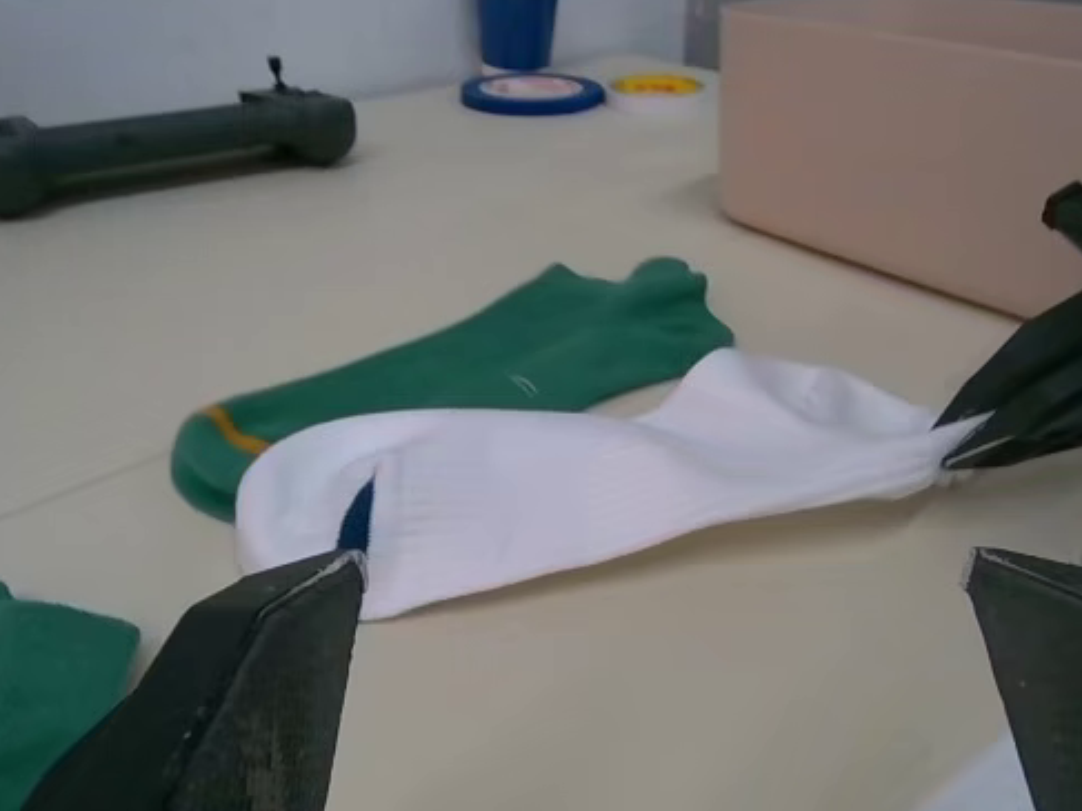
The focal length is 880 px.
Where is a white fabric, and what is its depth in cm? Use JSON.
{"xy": [492, 498], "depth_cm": 24.6}
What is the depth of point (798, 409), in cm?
28.9
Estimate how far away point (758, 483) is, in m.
0.250
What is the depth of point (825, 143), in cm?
40.0
